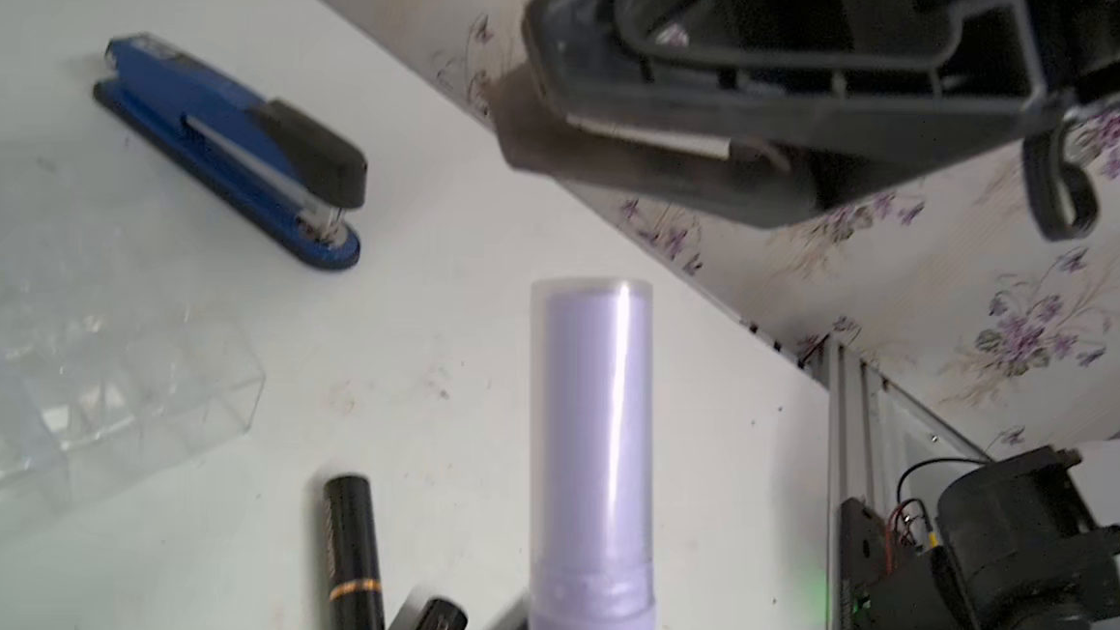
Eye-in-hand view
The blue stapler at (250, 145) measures 59 millimetres across.
